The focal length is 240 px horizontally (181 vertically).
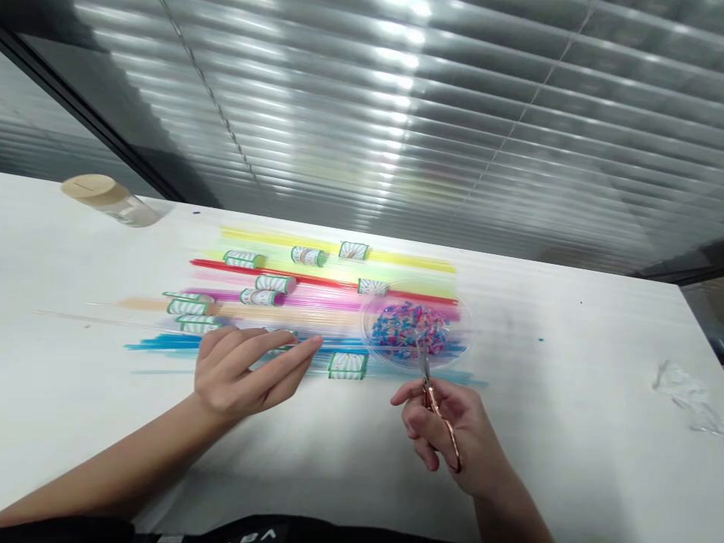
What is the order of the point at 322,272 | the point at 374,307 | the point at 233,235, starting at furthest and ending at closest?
the point at 233,235 → the point at 322,272 → the point at 374,307

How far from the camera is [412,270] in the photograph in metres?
0.373

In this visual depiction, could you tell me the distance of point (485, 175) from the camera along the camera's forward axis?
13.59 inches

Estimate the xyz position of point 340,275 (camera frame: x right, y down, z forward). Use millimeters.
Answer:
(-30, 7, 372)

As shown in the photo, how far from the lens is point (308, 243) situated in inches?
15.85

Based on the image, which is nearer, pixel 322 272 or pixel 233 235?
pixel 322 272

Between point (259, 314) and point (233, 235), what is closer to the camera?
point (259, 314)

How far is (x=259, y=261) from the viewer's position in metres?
0.367

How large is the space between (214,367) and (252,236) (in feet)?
0.900

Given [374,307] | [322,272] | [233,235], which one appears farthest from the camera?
[233,235]

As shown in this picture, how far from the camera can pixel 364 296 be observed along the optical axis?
0.348 metres

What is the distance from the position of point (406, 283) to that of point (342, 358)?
0.521ft

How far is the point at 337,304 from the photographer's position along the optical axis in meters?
0.344

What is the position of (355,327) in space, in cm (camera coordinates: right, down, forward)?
(-0.7, 9.8, 31.9)

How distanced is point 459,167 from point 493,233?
0.224m

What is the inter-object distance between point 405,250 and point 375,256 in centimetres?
5.5

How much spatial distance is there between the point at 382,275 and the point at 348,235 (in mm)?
120

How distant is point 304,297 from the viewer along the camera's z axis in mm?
354

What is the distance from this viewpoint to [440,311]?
325 mm

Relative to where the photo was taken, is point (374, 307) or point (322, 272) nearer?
point (374, 307)

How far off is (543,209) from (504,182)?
116mm

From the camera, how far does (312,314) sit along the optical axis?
0.338m

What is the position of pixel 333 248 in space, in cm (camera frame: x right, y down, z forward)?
(-4.3, -4.9, 39.7)
